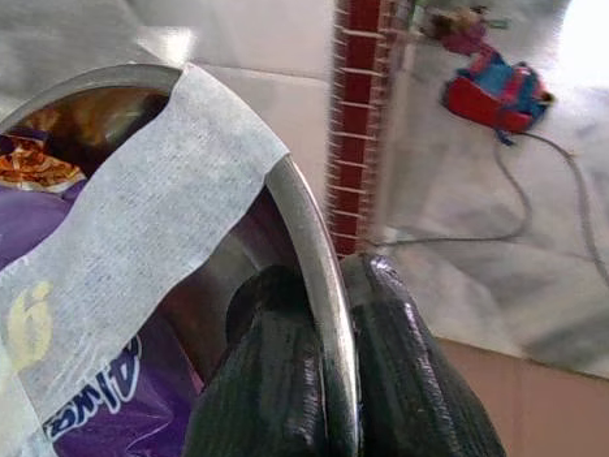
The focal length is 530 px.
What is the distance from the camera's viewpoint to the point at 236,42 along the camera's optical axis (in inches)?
28.92

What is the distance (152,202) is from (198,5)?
2.272ft

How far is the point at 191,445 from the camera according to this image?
59mm

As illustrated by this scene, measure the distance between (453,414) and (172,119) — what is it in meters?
0.07

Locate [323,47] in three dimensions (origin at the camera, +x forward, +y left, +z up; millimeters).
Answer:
(707, -24, 236)

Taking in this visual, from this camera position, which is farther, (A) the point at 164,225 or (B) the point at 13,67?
(B) the point at 13,67

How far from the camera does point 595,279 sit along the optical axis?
3.630 feet

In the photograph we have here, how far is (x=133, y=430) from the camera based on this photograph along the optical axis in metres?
0.10

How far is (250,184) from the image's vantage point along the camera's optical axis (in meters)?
0.09

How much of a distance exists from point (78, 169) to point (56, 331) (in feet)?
0.18

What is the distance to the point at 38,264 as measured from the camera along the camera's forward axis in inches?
4.35

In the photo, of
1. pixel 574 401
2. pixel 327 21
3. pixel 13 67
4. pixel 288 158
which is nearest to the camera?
pixel 288 158

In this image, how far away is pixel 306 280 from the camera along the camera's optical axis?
0.259 ft

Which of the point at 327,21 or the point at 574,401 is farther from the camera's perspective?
the point at 574,401

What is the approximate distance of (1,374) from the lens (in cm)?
10.5

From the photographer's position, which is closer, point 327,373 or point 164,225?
point 327,373

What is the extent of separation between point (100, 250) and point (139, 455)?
39 mm

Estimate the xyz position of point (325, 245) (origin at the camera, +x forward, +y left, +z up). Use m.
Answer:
(0.080, -0.003, -0.003)

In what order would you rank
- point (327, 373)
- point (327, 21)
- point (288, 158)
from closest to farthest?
point (327, 373), point (288, 158), point (327, 21)

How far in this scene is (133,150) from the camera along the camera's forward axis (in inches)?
4.11

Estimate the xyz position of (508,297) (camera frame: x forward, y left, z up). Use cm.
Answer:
(107.0, -40.5, -13.9)

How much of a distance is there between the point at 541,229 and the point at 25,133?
1231 millimetres
